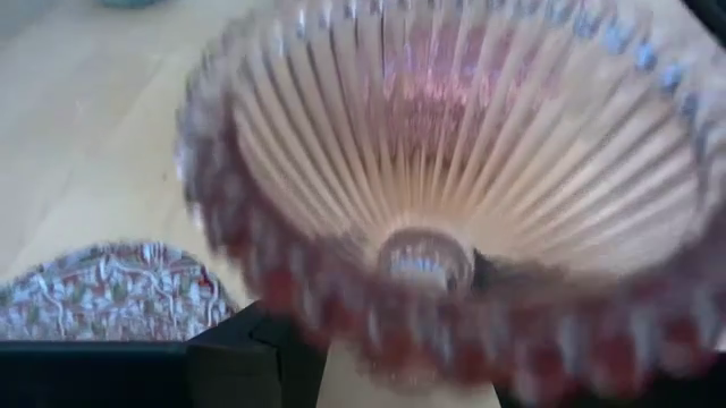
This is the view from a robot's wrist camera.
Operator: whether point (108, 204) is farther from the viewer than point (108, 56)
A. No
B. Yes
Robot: A
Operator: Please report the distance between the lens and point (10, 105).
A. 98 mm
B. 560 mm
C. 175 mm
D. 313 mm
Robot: C
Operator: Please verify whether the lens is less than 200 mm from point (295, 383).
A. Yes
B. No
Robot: A
